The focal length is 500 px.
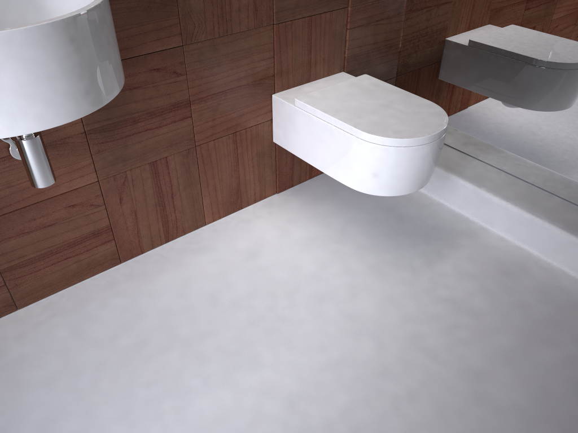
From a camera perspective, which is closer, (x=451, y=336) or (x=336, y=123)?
(x=451, y=336)

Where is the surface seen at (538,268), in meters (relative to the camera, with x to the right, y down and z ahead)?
(0.80, 0.17, 1.59)

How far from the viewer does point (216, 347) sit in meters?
1.35

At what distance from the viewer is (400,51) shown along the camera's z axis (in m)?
1.97

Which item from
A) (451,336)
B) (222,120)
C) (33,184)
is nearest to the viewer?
(33,184)

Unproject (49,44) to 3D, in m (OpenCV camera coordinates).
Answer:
(-0.38, -0.27, 0.79)

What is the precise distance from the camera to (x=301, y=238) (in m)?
1.71

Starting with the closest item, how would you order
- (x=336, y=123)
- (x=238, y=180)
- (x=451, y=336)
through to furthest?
1. (x=451, y=336)
2. (x=336, y=123)
3. (x=238, y=180)

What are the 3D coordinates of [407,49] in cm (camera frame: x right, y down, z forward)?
(46, -65, 194)

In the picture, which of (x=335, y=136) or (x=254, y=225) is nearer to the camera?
(x=335, y=136)

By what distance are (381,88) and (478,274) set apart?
0.68m

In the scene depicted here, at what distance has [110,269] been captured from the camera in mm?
1589

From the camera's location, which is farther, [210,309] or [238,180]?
[238,180]

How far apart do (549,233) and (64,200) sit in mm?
1462

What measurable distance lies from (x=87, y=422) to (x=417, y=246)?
110 cm

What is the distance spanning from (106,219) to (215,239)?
0.37 metres

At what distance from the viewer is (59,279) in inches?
58.7

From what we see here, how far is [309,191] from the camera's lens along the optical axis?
194 cm

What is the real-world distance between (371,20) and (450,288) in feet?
3.21

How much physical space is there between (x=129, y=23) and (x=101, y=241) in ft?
2.10

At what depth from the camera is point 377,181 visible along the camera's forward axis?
1.47m

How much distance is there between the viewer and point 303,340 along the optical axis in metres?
1.37

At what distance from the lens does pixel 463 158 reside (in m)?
1.90
